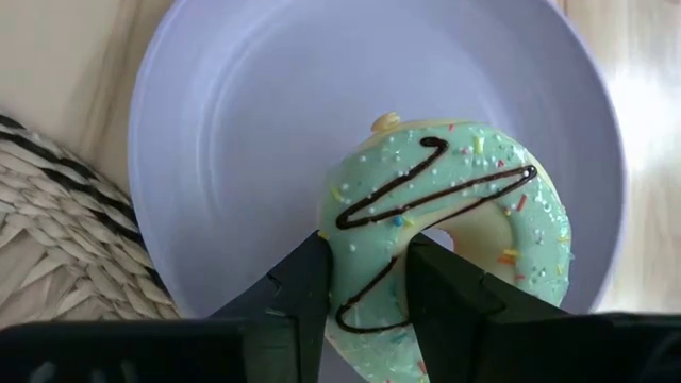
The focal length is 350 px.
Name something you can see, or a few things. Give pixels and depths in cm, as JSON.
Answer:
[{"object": "green-iced donut", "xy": [447, 225], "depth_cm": 9.8}, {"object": "lavender plate", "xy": [214, 128], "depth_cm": 13.5}]

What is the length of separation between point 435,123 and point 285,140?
0.232 feet

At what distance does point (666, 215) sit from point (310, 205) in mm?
192

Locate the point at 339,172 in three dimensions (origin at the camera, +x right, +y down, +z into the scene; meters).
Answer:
(0.000, -0.004, 0.094)

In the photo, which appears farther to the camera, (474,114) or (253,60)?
(474,114)

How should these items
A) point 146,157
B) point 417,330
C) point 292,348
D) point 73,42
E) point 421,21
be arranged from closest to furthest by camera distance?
1. point 292,348
2. point 417,330
3. point 146,157
4. point 73,42
5. point 421,21

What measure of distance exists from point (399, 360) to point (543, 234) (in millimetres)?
52

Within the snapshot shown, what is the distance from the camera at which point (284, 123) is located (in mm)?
144

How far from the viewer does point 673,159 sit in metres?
0.19

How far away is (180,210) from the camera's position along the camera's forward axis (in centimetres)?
12.0

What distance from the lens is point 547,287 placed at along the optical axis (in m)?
0.10

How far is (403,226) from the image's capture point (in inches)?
3.53

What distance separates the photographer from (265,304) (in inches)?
2.43

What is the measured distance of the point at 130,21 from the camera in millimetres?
143

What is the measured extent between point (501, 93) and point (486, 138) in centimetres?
9.1

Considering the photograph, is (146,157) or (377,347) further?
(146,157)

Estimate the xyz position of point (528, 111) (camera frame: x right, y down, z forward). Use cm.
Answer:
(9.0, -3.7, 16.3)

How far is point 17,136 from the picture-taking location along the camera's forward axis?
124 mm
